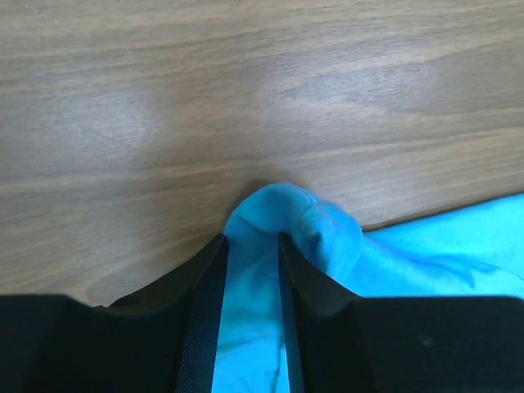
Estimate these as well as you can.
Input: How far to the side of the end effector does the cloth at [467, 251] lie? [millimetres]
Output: 124 to the right
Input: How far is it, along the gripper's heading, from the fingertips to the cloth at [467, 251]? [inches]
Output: 0.5
